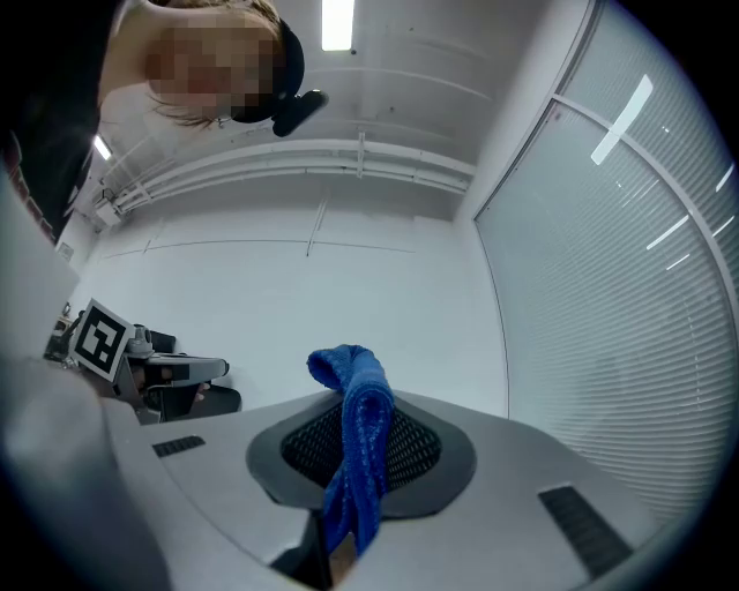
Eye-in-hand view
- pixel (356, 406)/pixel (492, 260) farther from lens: Pixel (492, 260)
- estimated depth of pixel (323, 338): 111.6 cm
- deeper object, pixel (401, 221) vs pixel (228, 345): Pixel (401, 221)
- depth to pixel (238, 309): 113.2 cm
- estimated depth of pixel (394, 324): 119.4 cm
